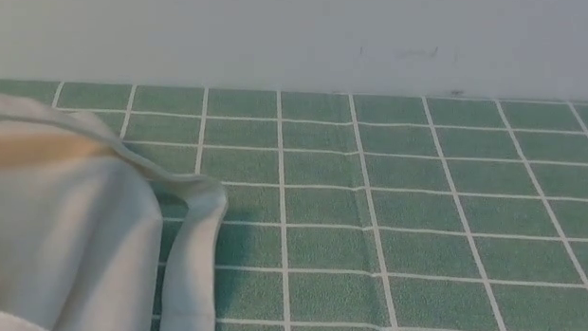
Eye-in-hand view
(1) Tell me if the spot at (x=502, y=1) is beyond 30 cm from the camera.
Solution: Yes.
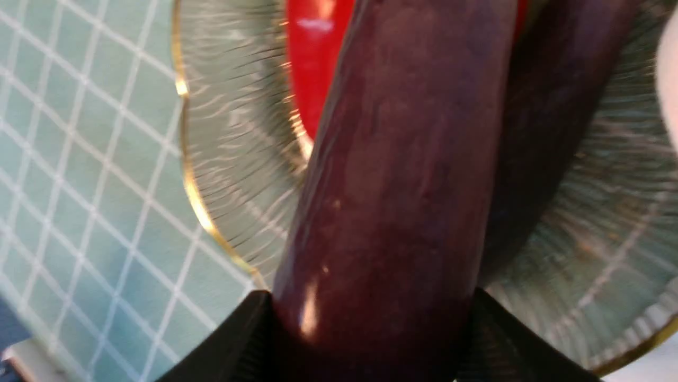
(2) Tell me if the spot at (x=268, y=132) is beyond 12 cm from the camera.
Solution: Yes.
